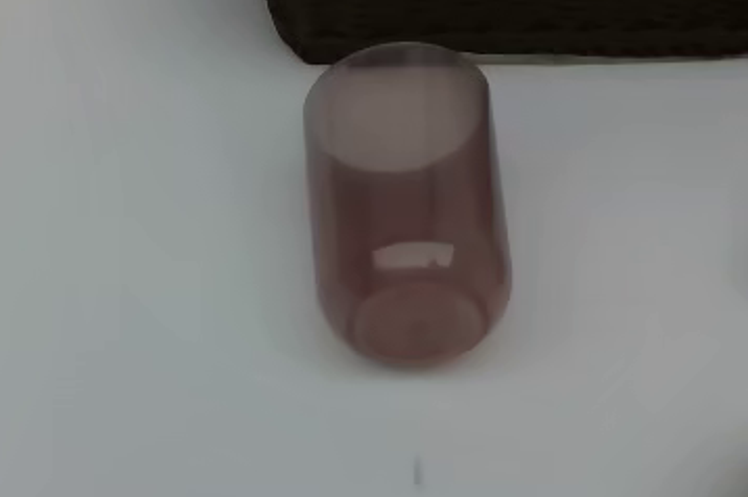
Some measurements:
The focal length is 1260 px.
What is the real-world size of the cup at (400, 205) at its longest?
The actual length of the cup at (400, 205) is close to 112 mm.
the cup at (400, 205) how wide
From the image, the width of the cup at (400, 205) is estimated at 61 mm.
What's the range from the camera to the cup at (400, 205)?
The cup at (400, 205) appears at a camera distance of 396 mm.
